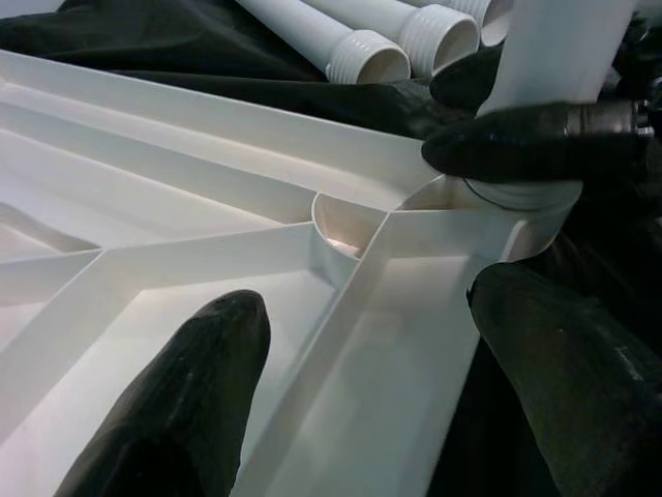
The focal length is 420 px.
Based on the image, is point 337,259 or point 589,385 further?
point 337,259

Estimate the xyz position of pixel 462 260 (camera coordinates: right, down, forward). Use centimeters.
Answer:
(5.4, 0.6, 17.8)

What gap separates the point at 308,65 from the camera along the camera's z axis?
1.091ft

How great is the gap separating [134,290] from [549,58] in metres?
0.20

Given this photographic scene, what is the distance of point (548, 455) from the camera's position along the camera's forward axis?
7.4 cm

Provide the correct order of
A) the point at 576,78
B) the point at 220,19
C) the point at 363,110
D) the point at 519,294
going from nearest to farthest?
the point at 519,294 → the point at 576,78 → the point at 363,110 → the point at 220,19

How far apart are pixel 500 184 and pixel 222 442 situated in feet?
0.46

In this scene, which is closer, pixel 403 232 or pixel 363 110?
pixel 403 232

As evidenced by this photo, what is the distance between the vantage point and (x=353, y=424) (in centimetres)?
14.7

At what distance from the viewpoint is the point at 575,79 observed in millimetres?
148

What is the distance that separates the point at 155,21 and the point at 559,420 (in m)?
0.44

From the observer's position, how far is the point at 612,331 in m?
0.07

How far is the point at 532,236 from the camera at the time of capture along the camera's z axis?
0.18 meters

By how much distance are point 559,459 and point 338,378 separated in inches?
3.81

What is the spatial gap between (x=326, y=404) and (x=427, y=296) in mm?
61

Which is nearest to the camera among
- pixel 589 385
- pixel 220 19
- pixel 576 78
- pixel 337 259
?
pixel 589 385

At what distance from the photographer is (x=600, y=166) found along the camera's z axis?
15.0 cm

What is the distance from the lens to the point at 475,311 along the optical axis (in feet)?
0.34

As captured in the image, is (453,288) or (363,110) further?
(363,110)

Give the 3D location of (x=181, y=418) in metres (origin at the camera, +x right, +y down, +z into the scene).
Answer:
(-0.022, 0.025, 0.060)

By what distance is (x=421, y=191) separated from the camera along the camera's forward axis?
184 mm

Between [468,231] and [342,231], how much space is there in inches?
2.24

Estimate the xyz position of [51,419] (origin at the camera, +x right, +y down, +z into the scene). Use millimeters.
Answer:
(-114, 69, 167)
